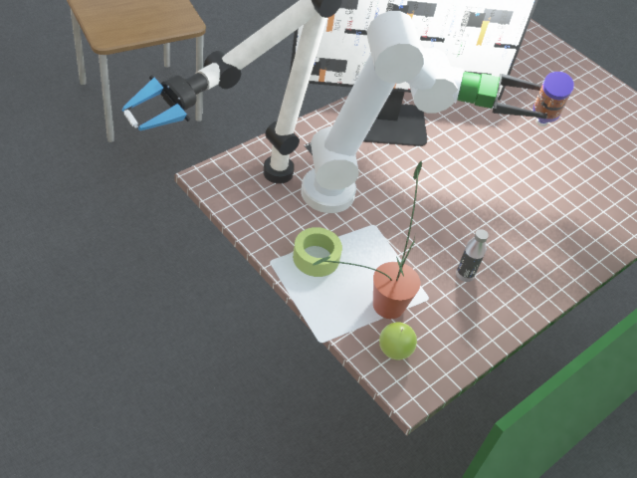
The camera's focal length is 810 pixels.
**Question:** The bottle seen at [553, 97] is how far from the spot at [396, 354] (feet)?
**Answer:** 2.3 ft

**Question:** I want the one farther from the camera, the bottle seen at [553, 97] or the spot at [441, 181].
**Answer:** the spot at [441, 181]

**Question:** Out of the spot at [599, 51] and the spot at [294, 167], which one is the farther away?
**Answer:** the spot at [599, 51]

**Question:** depth of the spot at [241, 443]
[feet]
**Answer:** 8.2 ft

**Question:** Estimate the distance between the camera and the spot at [396, 354]. [feet]
**Answer:** 5.7 ft

**Question:** Let me know whether the spot at [222, 59] is farther from the camera than 4 ft. Yes or no?
**Answer:** yes

